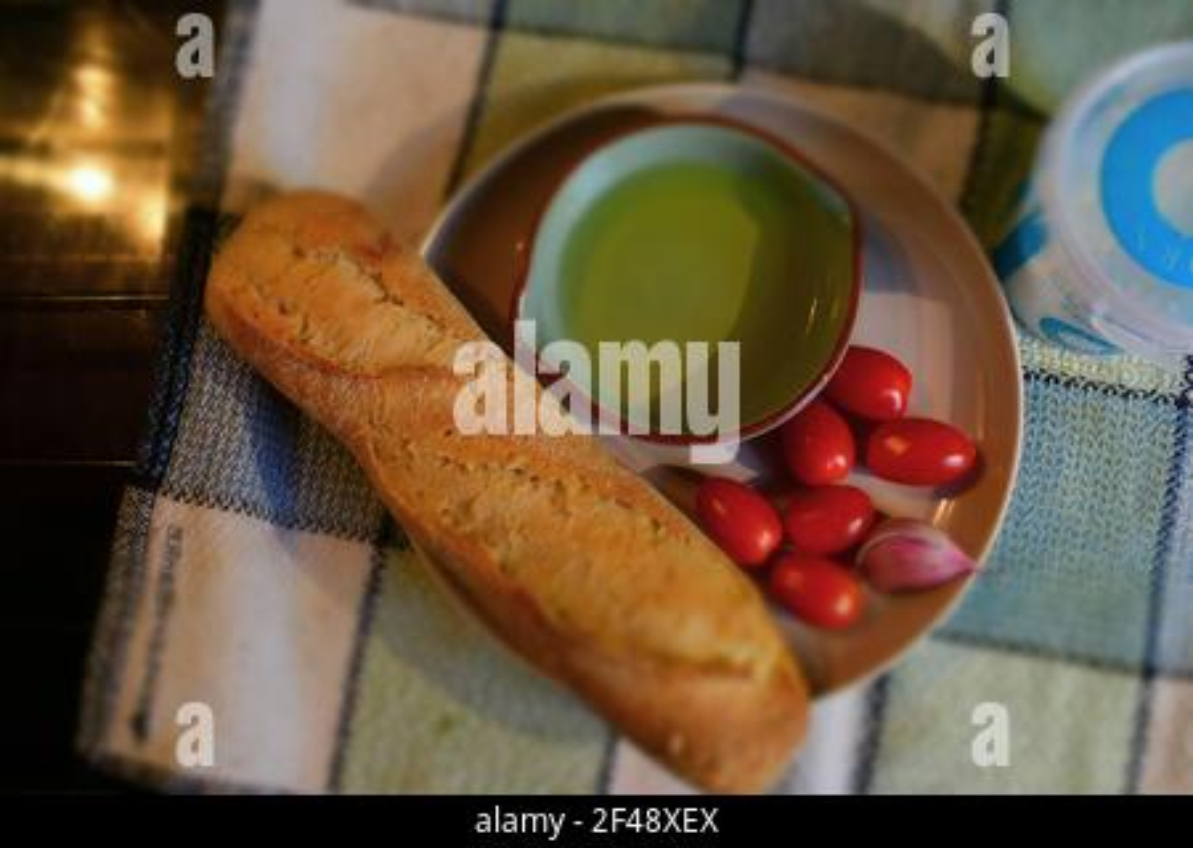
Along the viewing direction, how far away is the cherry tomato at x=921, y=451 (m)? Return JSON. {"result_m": 0.505}
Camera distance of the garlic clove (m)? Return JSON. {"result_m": 0.494}
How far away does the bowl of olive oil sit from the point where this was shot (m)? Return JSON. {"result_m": 0.525}
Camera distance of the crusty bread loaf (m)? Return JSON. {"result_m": 0.485}
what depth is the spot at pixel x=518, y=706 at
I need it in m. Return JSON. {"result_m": 0.525}
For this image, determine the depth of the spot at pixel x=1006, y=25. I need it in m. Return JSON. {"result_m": 0.552}
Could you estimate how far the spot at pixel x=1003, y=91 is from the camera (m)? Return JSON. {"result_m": 0.548}
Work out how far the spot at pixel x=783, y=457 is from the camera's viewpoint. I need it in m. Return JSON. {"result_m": 0.519}
